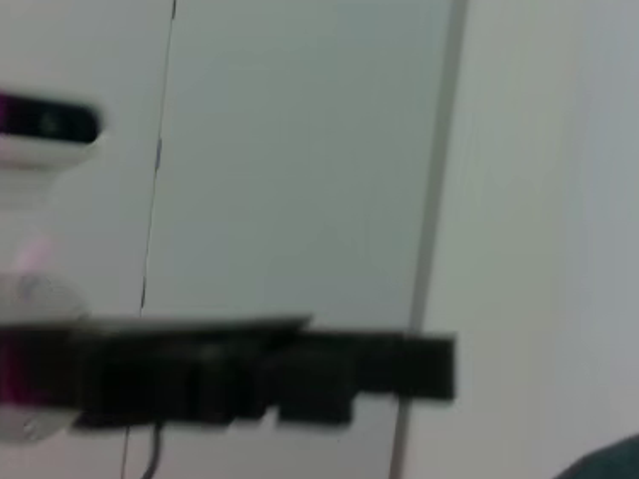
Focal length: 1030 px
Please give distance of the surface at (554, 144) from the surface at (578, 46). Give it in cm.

9.1

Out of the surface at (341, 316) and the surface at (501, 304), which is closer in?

surface at (501, 304)

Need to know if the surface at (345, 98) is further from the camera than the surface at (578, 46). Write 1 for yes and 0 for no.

1

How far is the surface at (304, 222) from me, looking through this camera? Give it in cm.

128.7

